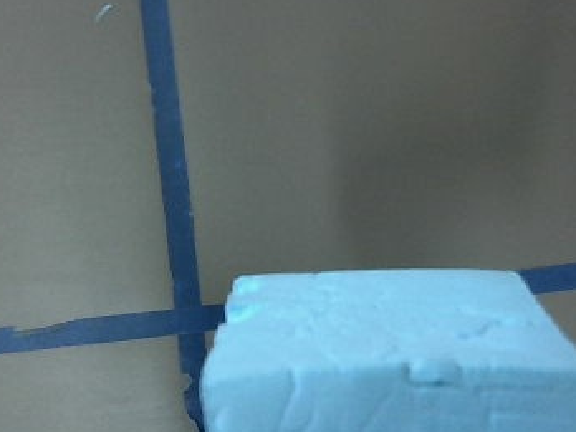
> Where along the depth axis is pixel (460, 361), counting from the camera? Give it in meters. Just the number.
0.122
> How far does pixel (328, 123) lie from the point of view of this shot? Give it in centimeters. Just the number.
27.4
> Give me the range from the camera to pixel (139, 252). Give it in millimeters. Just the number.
282
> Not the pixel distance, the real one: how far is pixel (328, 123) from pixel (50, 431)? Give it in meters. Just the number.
0.153
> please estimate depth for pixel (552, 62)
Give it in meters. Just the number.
0.268
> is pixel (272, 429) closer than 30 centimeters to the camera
Yes
